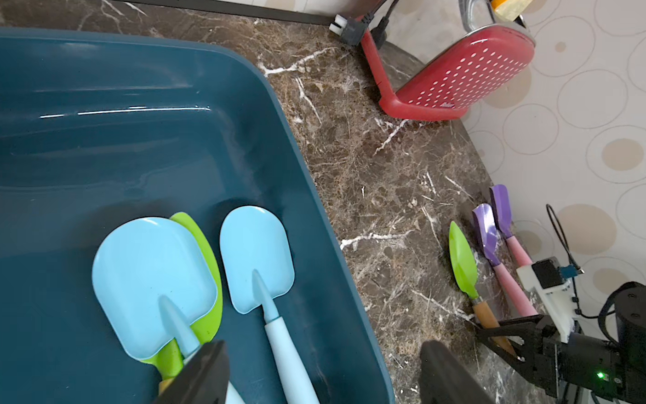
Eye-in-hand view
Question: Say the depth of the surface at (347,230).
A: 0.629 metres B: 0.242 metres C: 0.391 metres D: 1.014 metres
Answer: C: 0.391 metres

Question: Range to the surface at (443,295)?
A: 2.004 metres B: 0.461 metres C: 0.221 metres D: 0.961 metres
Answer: B: 0.461 metres

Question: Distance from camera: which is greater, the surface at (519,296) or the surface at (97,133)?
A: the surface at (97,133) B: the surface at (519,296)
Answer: B: the surface at (519,296)

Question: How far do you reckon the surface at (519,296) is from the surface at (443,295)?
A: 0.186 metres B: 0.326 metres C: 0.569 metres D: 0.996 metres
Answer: A: 0.186 metres

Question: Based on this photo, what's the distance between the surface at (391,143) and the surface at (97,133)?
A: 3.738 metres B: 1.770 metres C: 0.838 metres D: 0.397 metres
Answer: D: 0.397 metres

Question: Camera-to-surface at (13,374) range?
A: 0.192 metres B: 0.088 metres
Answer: A: 0.192 metres

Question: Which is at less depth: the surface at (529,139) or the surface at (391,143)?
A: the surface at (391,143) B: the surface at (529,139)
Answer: A: the surface at (391,143)

